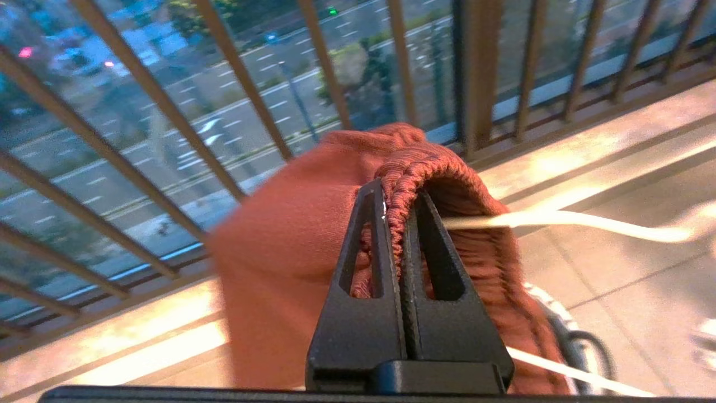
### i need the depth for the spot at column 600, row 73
897 millimeters

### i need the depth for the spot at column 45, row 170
591 millimeters

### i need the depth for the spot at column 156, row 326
884 millimeters

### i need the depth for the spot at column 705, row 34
915 millimeters

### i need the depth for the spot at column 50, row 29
459 millimeters

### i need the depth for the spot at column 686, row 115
921 millimeters

